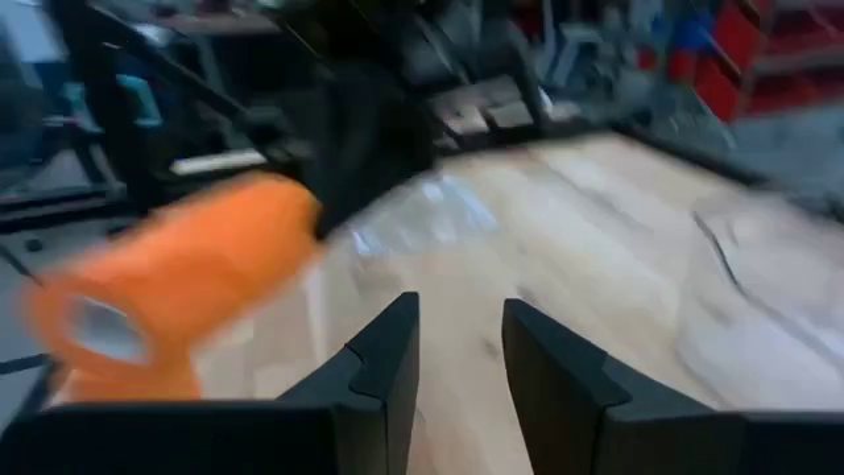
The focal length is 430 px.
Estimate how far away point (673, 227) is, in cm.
45.8
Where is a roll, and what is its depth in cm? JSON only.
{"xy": [129, 304], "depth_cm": 11.1}
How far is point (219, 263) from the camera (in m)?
0.136
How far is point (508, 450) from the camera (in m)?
0.252
